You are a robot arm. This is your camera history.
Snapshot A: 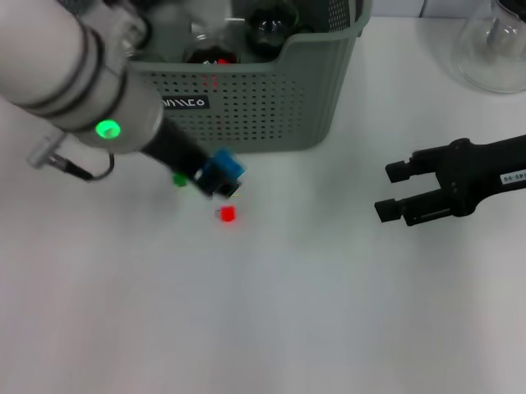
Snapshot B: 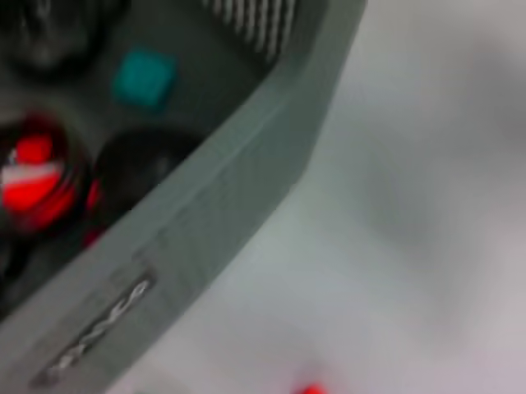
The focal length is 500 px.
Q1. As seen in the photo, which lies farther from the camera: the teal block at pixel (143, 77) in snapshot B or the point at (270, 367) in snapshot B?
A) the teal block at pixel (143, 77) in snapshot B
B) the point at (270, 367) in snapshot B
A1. A)

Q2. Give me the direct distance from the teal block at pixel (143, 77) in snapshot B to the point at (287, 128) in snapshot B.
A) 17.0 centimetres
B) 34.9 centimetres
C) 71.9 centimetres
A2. A)

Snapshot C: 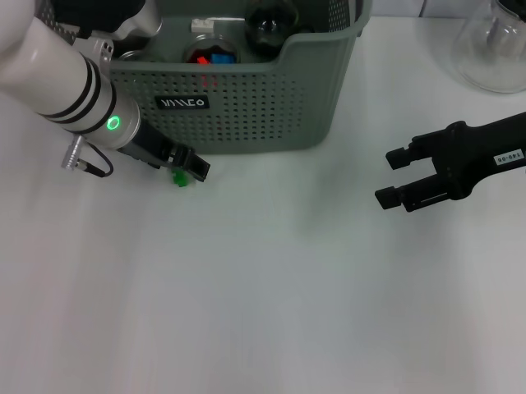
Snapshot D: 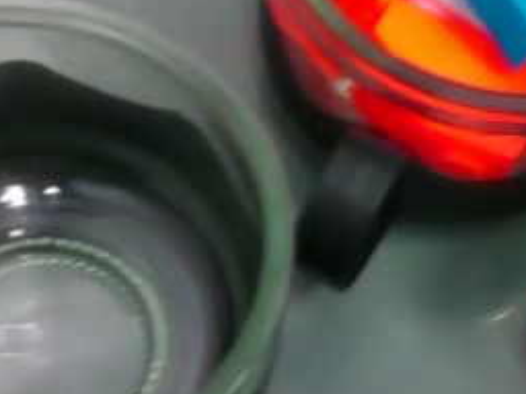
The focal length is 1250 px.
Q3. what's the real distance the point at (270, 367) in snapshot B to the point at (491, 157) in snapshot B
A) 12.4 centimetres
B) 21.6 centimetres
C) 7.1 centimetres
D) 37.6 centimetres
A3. B)

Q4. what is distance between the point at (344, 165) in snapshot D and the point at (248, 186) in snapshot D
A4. 2.0 centimetres

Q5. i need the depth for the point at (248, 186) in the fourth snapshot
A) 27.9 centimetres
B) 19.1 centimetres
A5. B)

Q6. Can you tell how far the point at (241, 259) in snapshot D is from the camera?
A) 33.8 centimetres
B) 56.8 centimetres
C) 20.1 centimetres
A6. C)

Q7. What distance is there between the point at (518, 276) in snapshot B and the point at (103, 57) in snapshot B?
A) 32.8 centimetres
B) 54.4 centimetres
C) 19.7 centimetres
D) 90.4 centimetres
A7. A)

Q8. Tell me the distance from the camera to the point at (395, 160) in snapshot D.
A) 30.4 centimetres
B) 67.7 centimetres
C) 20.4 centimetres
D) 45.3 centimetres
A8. C)

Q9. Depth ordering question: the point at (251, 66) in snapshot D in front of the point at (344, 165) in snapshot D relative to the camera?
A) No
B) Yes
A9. A)

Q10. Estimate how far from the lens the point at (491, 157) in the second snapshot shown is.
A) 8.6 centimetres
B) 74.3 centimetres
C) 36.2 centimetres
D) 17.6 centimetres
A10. C)

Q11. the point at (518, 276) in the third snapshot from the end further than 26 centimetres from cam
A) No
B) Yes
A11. B)

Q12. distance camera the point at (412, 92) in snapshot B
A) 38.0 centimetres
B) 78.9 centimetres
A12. A)

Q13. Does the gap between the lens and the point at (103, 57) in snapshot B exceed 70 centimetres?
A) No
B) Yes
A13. A)

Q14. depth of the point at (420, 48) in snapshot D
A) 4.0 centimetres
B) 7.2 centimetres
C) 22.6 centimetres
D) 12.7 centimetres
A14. C)

